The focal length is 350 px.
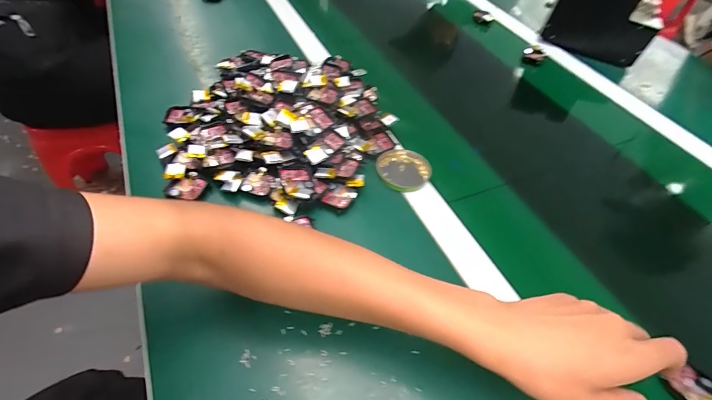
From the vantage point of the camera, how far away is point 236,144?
1.374 feet

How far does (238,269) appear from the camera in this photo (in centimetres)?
25.1

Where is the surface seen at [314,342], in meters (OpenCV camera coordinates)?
(-0.037, 0.128, 0.316)

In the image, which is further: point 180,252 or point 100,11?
point 100,11

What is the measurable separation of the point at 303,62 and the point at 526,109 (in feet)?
1.690

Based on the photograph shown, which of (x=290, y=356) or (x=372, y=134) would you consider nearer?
(x=290, y=356)

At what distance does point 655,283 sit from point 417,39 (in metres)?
1.069

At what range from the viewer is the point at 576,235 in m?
1.005

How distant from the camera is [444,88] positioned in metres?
1.508

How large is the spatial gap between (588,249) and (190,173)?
3.425 ft

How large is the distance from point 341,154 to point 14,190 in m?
0.293

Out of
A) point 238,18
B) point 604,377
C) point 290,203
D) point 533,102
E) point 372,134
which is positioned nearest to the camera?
point 604,377

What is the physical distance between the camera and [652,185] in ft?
2.632

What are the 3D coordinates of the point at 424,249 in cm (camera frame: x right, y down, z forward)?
(7.8, 5.6, 40.1)

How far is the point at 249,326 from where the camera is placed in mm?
320

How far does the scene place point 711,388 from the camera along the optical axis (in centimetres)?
30.9

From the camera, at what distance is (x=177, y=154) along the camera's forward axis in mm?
437

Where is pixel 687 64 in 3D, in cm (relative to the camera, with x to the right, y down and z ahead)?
(71.6, -29.4, 76.0)

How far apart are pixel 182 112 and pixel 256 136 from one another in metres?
0.154

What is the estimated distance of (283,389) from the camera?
29.1 cm

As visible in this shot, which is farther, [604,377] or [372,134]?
[372,134]

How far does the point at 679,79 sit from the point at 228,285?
1.010 m

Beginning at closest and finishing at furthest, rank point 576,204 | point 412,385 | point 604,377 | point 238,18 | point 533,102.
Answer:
1. point 604,377
2. point 412,385
3. point 238,18
4. point 533,102
5. point 576,204
